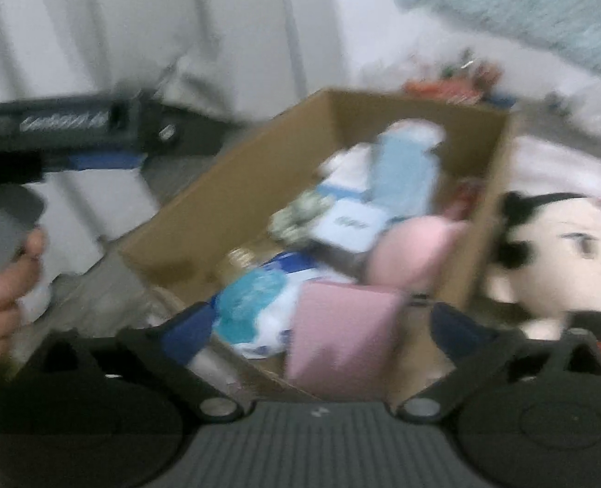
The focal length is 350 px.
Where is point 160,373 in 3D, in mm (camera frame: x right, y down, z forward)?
(-34, 31, 75)

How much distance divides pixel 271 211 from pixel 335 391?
0.849 ft

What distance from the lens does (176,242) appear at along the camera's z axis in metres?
0.357

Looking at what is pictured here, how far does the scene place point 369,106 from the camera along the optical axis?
461mm

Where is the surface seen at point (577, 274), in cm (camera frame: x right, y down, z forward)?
(22.5, 2.7, 21.6)

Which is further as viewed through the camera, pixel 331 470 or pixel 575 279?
pixel 575 279

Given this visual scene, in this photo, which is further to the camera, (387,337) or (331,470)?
(387,337)

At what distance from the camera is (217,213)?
391mm

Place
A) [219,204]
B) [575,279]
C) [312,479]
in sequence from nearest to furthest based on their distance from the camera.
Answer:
[312,479] → [575,279] → [219,204]

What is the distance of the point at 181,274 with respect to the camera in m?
0.371

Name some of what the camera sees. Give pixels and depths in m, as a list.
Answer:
- plush doll (579, 261): 0.220 m
- cardboard box (241, 183): 0.408 m

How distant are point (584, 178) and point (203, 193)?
565 mm

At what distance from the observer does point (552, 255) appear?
0.770ft

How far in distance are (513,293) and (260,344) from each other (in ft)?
0.780

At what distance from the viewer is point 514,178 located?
0.452m

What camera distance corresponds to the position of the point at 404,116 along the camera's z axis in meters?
0.438

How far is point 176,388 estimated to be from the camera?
0.069 meters

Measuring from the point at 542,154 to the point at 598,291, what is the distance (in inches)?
14.77
